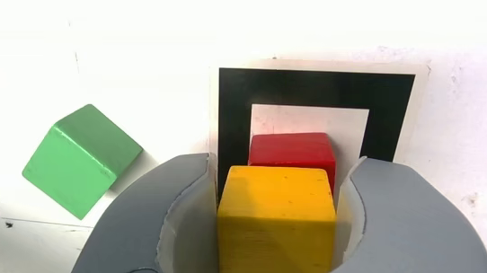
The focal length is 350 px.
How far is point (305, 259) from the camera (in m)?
0.12
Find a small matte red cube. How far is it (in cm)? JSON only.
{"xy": [289, 150], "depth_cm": 16.8}
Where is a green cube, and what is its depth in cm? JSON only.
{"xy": [85, 152], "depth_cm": 17.3}
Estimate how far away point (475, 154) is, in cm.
18.5
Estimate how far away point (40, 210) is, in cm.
24.5
